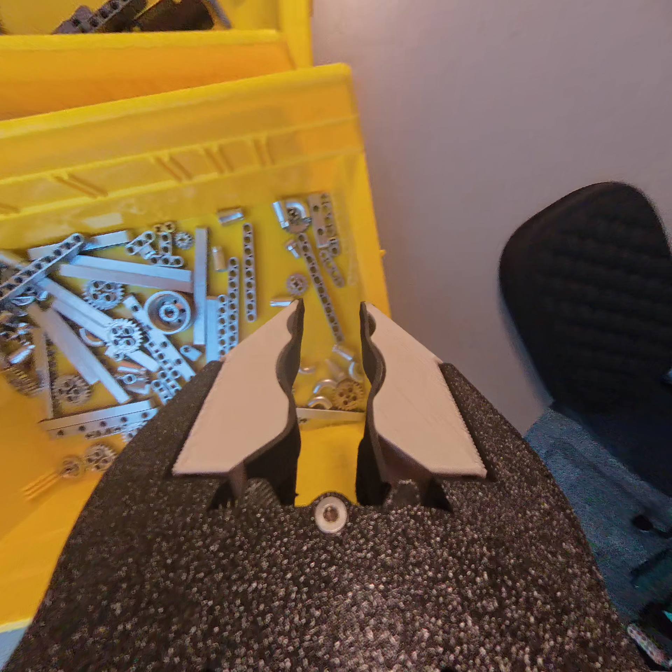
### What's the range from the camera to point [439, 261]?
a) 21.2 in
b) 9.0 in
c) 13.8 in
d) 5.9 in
b

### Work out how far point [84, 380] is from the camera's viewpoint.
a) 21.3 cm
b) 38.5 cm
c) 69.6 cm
a

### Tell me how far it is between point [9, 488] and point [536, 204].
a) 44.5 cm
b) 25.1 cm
a

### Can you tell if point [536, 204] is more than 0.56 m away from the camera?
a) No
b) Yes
a

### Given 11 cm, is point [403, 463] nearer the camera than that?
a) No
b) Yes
b

